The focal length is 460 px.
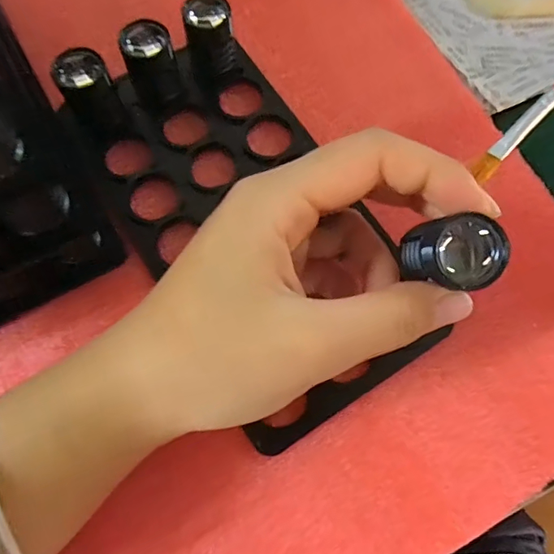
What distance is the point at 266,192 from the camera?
135mm

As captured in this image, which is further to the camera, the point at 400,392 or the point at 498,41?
the point at 498,41

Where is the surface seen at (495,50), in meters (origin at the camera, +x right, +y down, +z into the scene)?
(0.125, -0.130, 0.261)

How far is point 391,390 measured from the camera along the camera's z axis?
194 millimetres

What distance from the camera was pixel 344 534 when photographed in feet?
0.58

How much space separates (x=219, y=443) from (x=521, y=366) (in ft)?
0.44

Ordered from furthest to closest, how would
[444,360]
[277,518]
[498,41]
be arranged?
[498,41]
[444,360]
[277,518]

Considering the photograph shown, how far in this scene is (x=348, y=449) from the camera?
7.29 inches

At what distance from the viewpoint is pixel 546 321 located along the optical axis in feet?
0.68

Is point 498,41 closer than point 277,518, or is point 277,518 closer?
point 277,518

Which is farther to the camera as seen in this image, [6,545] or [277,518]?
[277,518]

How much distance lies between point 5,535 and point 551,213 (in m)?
0.25

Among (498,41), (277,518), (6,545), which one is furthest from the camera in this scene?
(498,41)

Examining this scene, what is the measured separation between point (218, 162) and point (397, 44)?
0.12 meters

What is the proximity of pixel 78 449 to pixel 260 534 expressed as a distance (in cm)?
8.2

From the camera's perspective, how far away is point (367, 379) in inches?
7.58

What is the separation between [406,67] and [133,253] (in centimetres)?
17.6

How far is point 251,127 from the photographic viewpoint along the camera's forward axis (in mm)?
231

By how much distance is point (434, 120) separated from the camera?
0.788 ft

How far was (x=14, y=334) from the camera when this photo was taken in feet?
0.64

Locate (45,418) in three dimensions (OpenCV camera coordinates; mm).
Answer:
(-66, 40, 129)

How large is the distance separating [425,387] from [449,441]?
2.3 centimetres

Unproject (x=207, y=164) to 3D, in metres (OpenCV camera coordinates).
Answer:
(-0.034, -0.055, 0.224)
